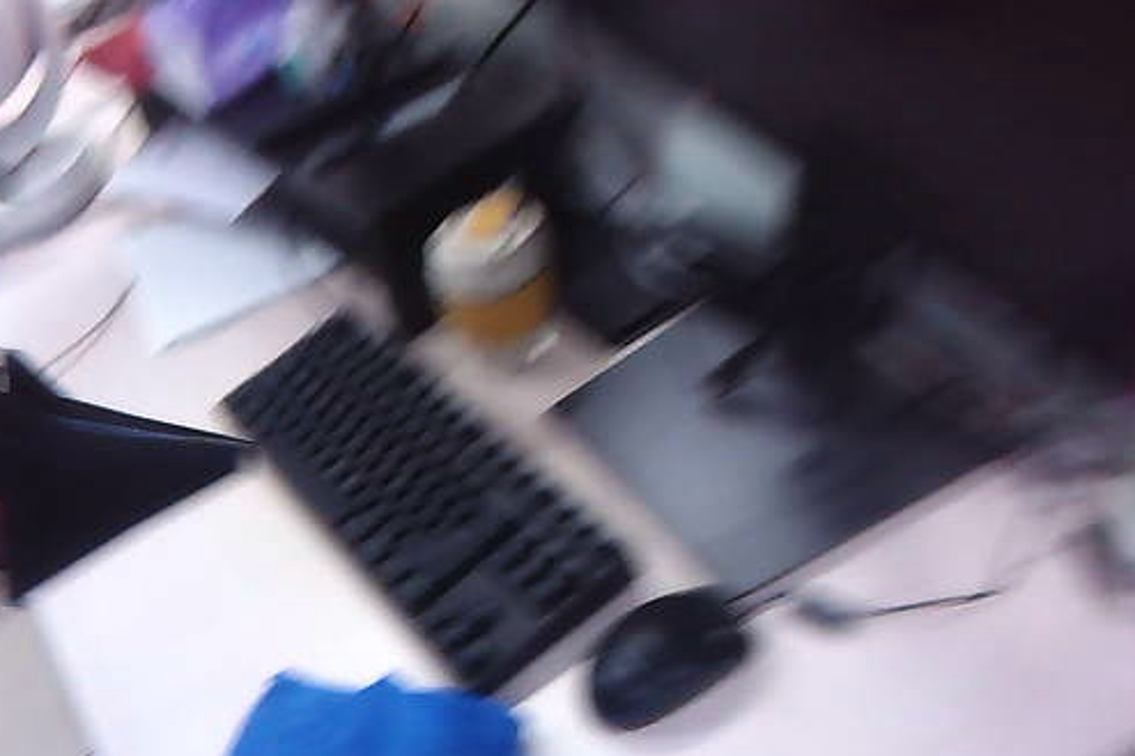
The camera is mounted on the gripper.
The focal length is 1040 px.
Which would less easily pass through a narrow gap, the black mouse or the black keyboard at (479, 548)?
the black keyboard
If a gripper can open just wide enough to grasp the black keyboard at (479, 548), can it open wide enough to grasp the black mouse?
yes
